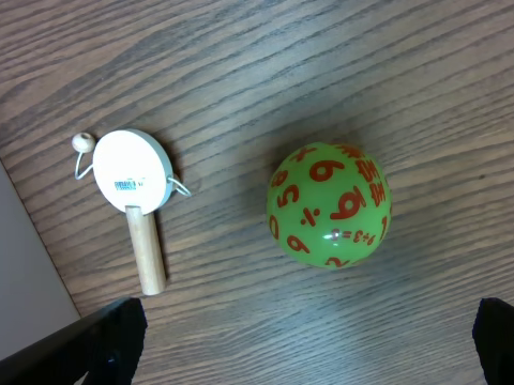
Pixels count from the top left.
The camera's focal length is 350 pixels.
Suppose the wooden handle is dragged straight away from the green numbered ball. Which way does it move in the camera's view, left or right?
Left.
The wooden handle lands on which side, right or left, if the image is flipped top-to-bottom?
Left.
